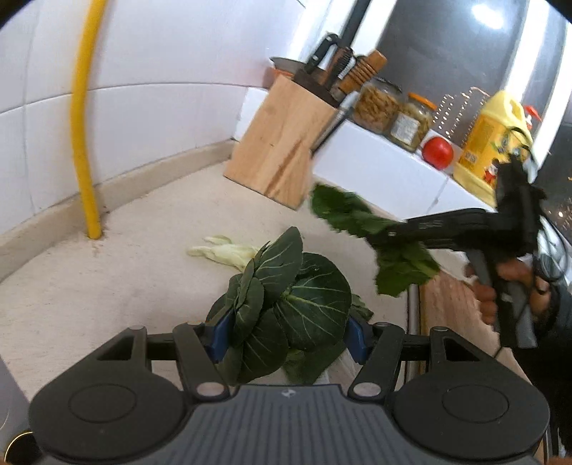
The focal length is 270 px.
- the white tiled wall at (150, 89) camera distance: 10.9 inches
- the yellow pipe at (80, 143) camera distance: 8.1 inches
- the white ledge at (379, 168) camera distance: 19.1 inches
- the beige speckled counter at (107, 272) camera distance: 9.4 inches
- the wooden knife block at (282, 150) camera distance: 16.7 inches
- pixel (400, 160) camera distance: 18.2 inches
